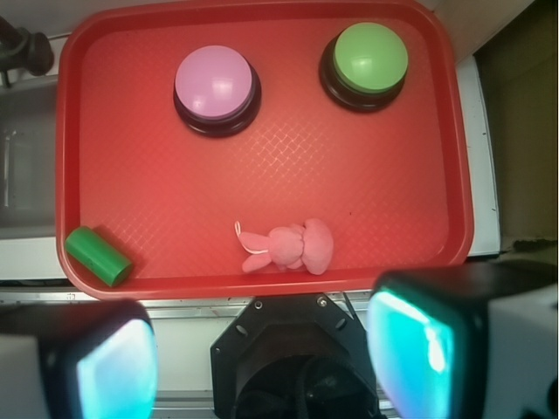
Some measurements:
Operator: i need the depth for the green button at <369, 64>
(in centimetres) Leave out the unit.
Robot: 25.2
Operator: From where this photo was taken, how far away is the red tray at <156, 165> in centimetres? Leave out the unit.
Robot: 28.7
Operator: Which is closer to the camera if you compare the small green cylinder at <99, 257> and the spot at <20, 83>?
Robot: small green cylinder at <99, 257>
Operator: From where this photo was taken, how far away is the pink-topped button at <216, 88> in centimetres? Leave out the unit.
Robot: 25.2
